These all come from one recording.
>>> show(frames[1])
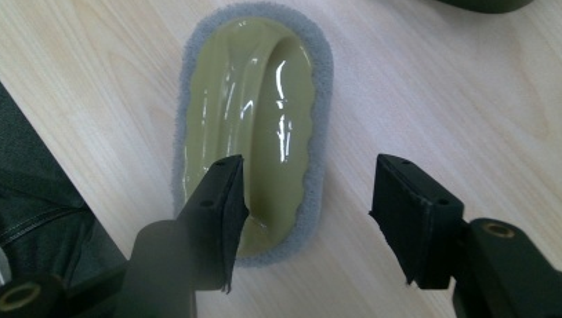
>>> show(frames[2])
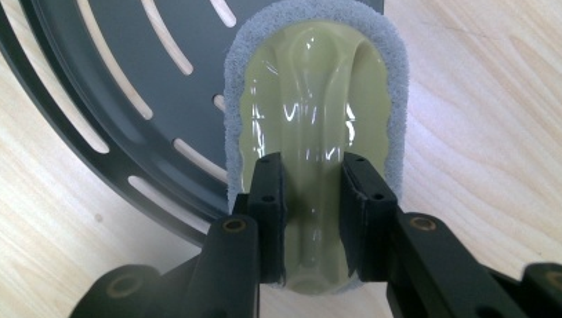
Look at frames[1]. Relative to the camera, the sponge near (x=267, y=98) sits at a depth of 4.6 inches.
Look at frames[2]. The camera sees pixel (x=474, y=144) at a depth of 7.5 inches.
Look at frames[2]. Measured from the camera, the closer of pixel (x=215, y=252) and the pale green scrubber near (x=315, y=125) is pixel (x=215, y=252).
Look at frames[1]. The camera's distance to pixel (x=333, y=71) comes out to 6.7 inches.
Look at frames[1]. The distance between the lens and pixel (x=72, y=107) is 7.4 inches.
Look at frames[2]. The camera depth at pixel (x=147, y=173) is 7.9 inches.
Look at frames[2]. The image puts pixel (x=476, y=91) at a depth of 7.2 inches.
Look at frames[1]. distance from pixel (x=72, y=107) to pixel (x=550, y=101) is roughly 10.9 inches
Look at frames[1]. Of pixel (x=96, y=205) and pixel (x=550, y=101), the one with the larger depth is pixel (x=96, y=205).
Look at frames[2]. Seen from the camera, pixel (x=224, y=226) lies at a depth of 2.8 inches.
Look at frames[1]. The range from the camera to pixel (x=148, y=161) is 7.2 inches.
